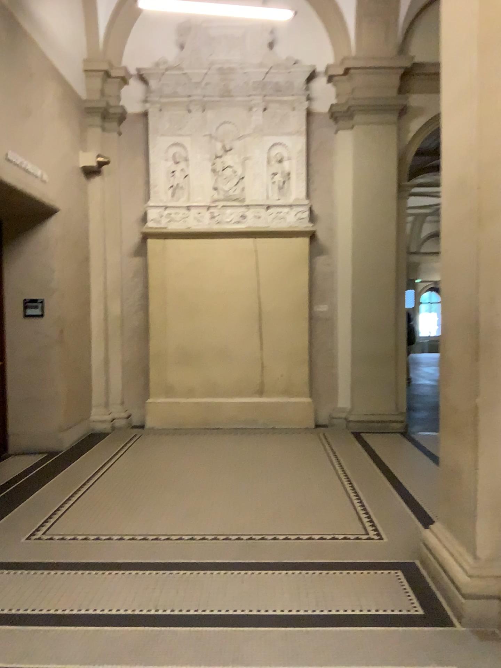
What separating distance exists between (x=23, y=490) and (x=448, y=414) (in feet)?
11.7

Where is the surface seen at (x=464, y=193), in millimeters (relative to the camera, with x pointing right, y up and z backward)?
(1057, 690, -2756)

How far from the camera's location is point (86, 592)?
3.01 meters

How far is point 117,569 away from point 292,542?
3.63 feet

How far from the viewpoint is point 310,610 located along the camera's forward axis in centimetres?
281

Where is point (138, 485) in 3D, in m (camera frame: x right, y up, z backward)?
(-0.98, -1.33, -4.80)

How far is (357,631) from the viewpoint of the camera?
8.63ft

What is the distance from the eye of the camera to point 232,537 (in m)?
3.71

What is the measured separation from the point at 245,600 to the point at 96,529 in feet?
4.62

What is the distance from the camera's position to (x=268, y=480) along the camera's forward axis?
496cm

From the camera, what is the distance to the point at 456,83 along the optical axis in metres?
2.86

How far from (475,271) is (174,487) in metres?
3.12

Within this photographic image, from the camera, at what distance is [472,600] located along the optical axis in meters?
2.70

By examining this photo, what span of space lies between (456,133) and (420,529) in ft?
7.88

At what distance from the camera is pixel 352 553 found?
3424 millimetres

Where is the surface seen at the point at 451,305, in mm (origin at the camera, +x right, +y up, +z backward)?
(1038, 139, -2883)

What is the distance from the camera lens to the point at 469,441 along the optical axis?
2.78 meters

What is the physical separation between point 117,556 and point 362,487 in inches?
84.0
